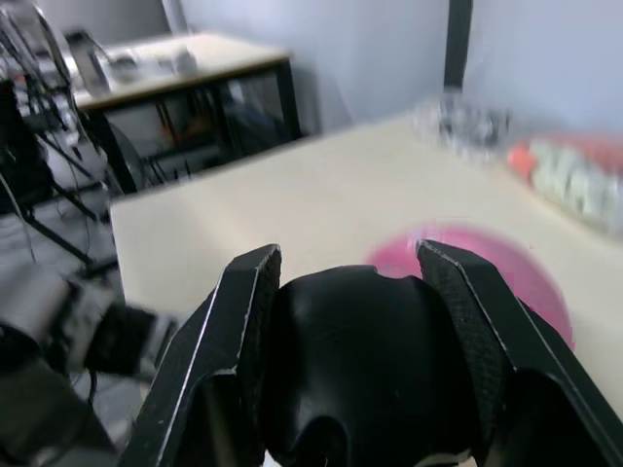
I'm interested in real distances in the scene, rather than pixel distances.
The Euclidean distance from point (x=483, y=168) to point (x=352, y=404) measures 73 centimetres.
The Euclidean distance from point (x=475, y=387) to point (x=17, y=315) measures 32 centimetres.
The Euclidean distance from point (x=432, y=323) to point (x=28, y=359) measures 33 centimetres.
